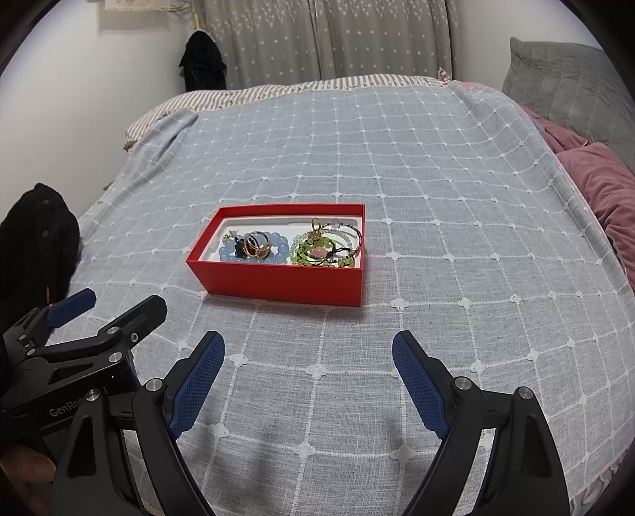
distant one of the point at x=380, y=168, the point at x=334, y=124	The point at x=334, y=124.
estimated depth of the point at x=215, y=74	73.7 inches.
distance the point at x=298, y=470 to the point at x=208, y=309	7.6 inches.
